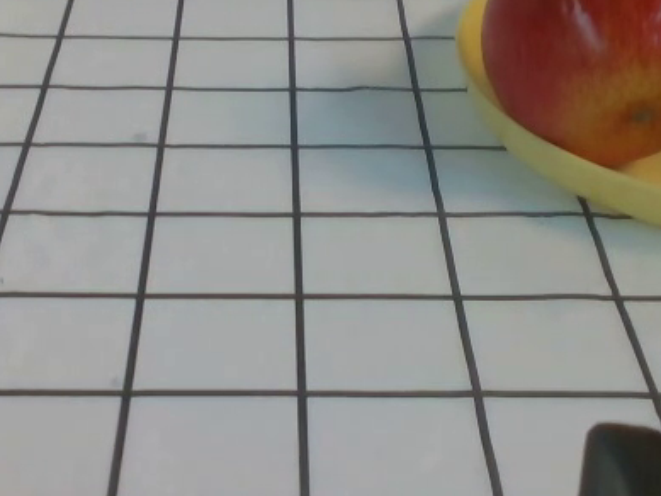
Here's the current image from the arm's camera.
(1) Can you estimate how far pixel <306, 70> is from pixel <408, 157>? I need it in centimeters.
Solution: 6.9 centimeters
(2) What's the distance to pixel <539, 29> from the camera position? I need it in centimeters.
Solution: 32.2 centimeters
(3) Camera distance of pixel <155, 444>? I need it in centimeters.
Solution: 26.5 centimeters
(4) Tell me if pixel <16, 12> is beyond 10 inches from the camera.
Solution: yes
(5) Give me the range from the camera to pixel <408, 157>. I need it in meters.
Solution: 0.369 meters
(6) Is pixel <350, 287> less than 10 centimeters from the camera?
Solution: no
